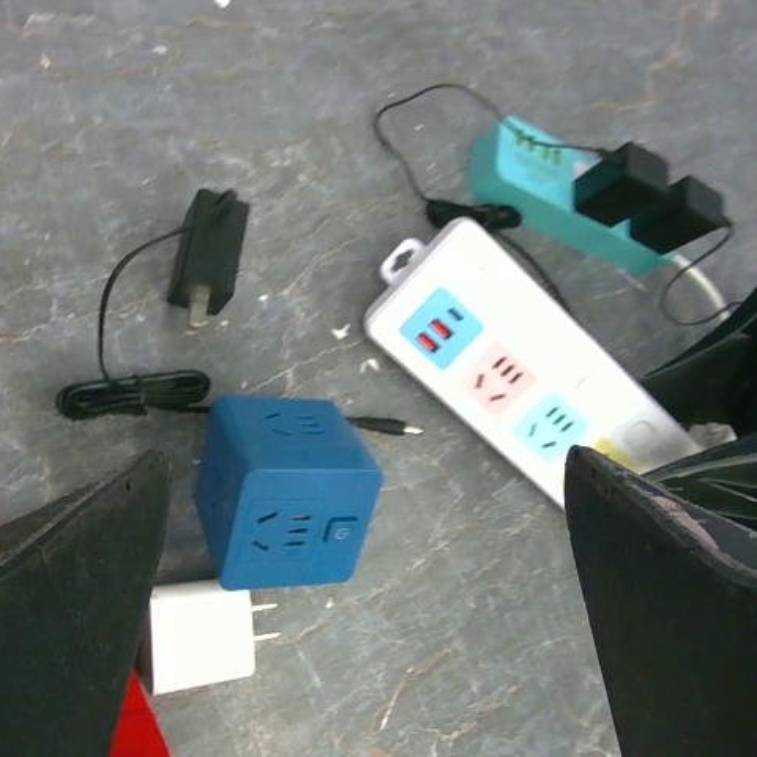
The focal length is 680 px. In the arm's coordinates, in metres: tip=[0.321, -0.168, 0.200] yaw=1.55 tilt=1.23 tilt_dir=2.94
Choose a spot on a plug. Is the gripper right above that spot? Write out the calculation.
Plug: pixel (202, 633)
Where the gripper would land: (196, 527)
Error right in the picture ~ 0.007 m
Error up in the picture ~ -0.042 m
Picture right, in the arm's axes = (cos(yaw), sin(yaw)) = (cos(1.55), sin(1.55)) = (0.021, 1.000)
Picture up, in the arm's axes = (-sin(yaw), cos(yaw)) = (-1.000, 0.021)
Move = error right * picture right + error up * picture up = 0.007 * (0.021, 1.000) + (-0.042) * (-1.000, 0.021) = (0.042, 0.006) m
New position = tip + move = (0.321, -0.168) + (0.042, 0.006) = (0.363, -0.162) m
Distance to move = sqrt(0.042**2 + 0.006**2) = 0.042 m
Lined up (within 0.02 m)? 0.042 >= 0.02, so no
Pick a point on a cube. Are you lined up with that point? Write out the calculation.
Cube: pixel (286, 489)
Where the gripper would land: (196, 527)
Error right in the picture ~ 0.023 m
Error up in the picture ~ 0.011 m
Picture right, in the arm's axes = (cos(yaw), sin(yaw)) = (cos(1.55), sin(1.55)) = (0.021, 1.000)
Picture up, in the arm's axes = (-sin(yaw), cos(yaw)) = (-1.000, 0.021)
Move = error right * picture right + error up * picture up = 0.023 * (0.021, 1.000) + 0.011 * (-1.000, 0.021) = (-0.011, 0.023) m
New position = tip + move = (0.321, -0.168) + (-0.011, 0.023) = (0.310, -0.145) m
Distance to move = sqrt((-0.011)**2 + 0.023**2) = 0.025 m
Lined up (within 0.02 m)? 0.025 >= 0.02, so no
